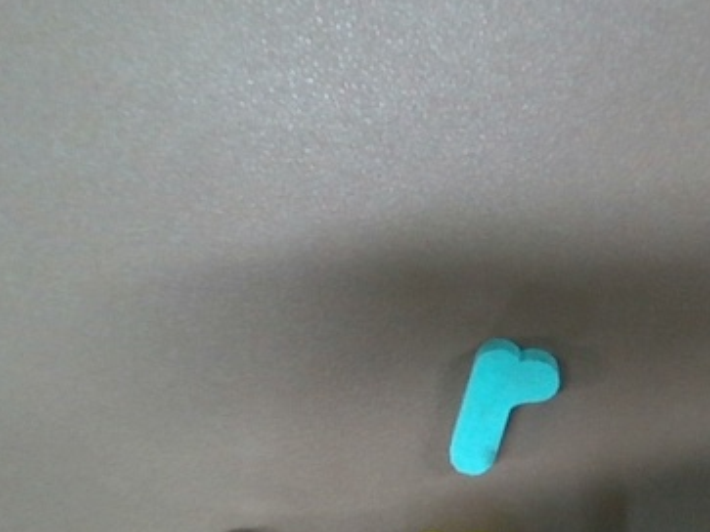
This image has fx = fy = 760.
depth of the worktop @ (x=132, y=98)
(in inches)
About 6.0 inches
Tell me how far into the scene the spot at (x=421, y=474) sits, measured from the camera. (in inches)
About 6.0 inches
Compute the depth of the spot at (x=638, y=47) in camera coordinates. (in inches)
About 5.3 inches
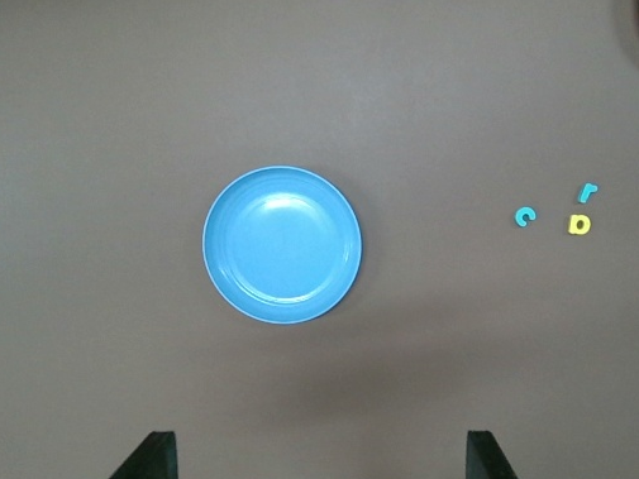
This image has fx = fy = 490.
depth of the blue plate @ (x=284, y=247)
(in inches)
About 24.9 inches
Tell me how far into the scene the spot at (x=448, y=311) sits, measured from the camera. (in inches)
About 24.8 inches
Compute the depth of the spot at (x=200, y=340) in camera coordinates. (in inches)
About 26.2 inches
